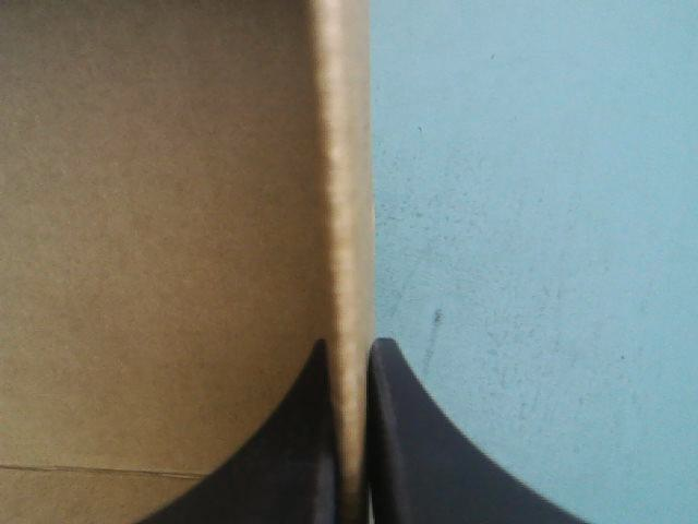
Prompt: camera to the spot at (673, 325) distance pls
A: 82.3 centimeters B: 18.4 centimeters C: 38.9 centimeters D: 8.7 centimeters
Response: C

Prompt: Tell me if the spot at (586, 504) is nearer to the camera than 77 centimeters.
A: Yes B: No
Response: A

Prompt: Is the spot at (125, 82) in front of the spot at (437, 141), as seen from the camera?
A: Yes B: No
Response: A

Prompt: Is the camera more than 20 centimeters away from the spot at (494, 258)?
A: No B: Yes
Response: B

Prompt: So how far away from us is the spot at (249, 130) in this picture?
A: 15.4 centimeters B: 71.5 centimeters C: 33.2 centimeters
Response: A

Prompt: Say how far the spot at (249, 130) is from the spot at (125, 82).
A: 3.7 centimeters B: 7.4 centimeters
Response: A

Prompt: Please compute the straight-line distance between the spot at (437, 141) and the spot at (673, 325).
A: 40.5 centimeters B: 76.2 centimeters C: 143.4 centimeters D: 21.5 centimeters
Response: D

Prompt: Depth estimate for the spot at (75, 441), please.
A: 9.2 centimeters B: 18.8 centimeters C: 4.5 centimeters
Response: B

